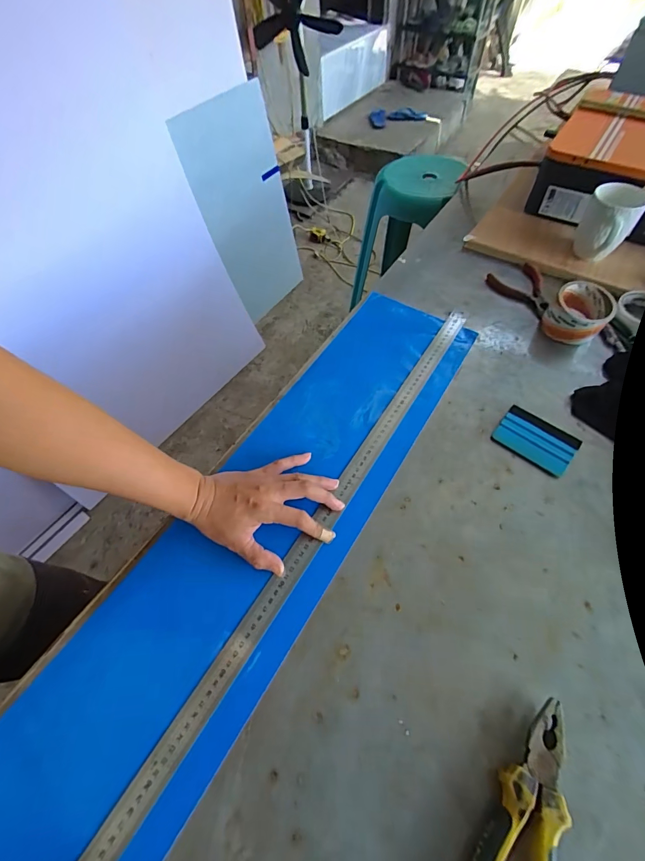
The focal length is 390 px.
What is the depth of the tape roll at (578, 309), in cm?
61.7
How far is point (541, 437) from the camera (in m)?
0.520
